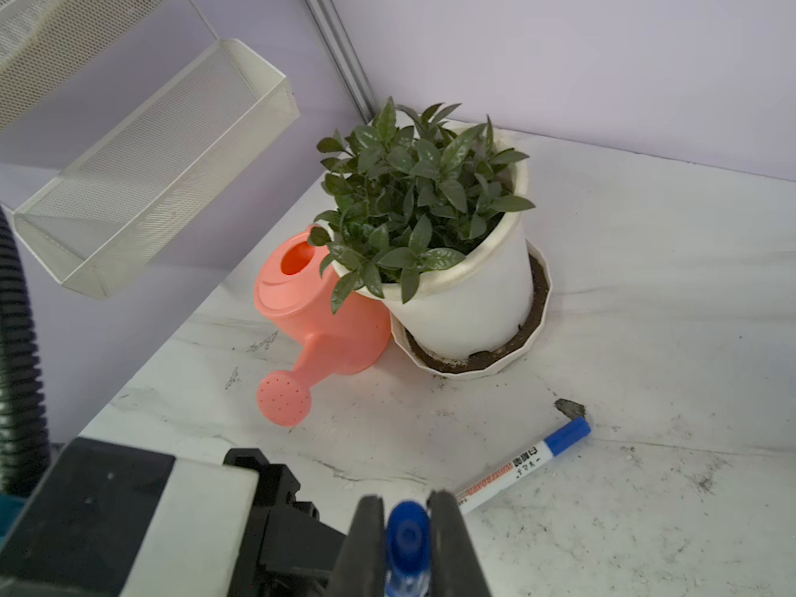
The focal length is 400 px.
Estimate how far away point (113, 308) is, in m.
0.585
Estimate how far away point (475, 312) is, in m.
0.315
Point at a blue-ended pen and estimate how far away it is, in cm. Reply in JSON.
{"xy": [538, 455], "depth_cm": 30.2}
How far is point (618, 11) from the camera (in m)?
0.350
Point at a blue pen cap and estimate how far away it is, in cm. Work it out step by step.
Position in the image: (574, 430)
Edges: (549, 448), (587, 422)
Size in pixels = √((587 - 549)² + (448 - 422)²) = 46 px
Physical size ≈ 3.4 cm
Distance from the camera = focal length · physical size / size in pixels = 400 · 3.4 / 46 = 29.6 cm
